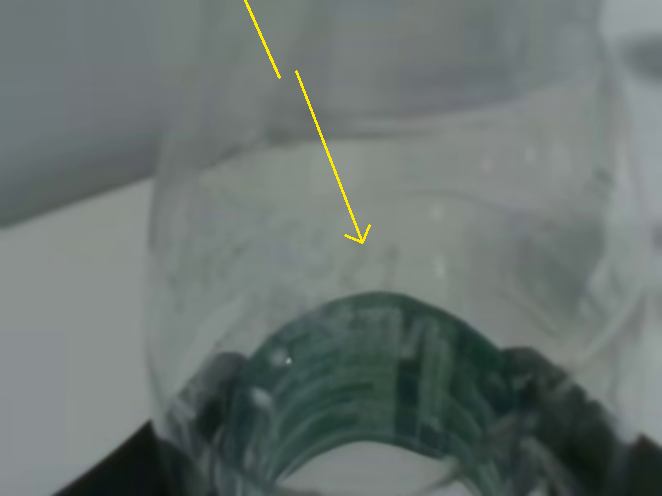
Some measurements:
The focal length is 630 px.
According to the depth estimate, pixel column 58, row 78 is 283 mm from the camera.
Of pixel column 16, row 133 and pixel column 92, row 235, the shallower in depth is pixel column 92, row 235.
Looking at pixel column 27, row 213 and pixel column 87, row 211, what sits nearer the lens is pixel column 87, row 211.
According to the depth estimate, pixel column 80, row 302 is 186 mm from the camera.
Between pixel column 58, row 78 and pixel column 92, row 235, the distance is 108 mm.
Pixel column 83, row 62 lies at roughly 286 mm from the camera.
